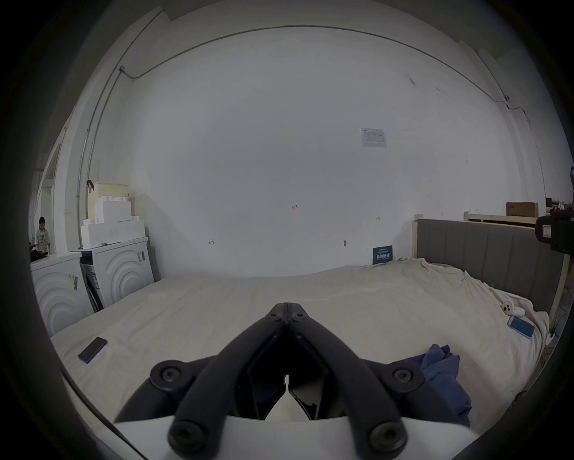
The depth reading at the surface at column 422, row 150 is 42.0 inches.
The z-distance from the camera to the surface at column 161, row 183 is 46.2 inches.
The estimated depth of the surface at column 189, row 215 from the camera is 46.7 inches.
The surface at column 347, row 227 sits 45.6 inches from the camera.
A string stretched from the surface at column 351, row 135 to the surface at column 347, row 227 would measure 27.7 inches.
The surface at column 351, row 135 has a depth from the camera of 43.0 inches.
